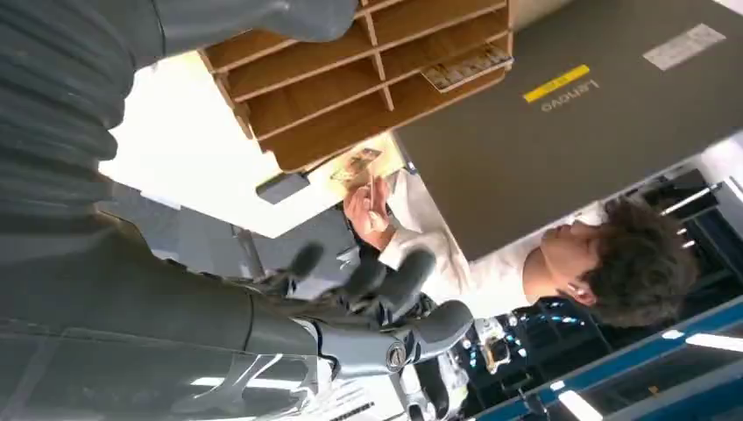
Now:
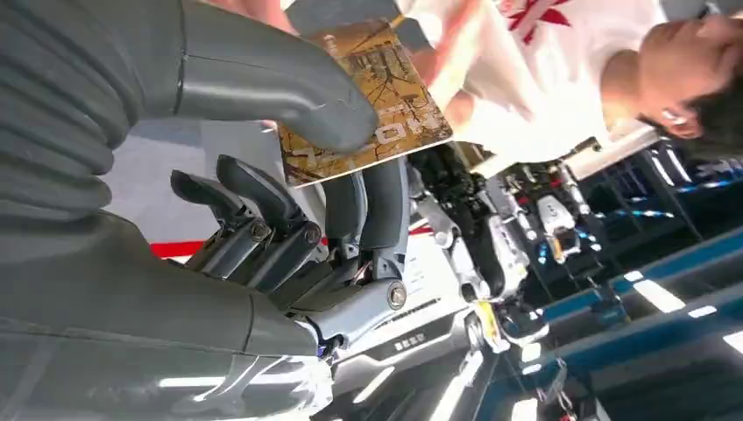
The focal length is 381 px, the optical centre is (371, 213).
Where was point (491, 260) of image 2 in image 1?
[436, 381]
